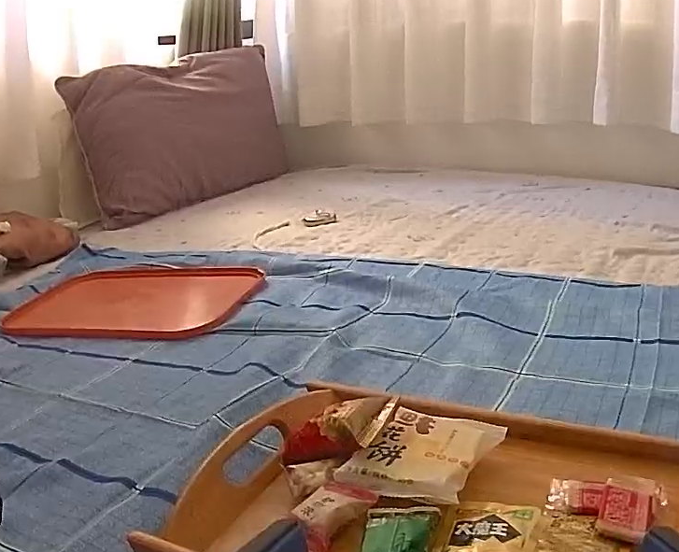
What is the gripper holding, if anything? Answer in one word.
Nothing

Tell me if the green packet located at (393, 545) is farther away than the purple pillow located at (174, 130). Return a boolean.
false

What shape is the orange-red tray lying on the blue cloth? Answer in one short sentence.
It is a rectangle with rounded corners.

Depth reading at the spot at (100, 184)?
~1.53 metres

What distance is the orange tray located at (136, 303) from the camera at?
~0.96 metres

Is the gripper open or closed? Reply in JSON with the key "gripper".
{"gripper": "open"}

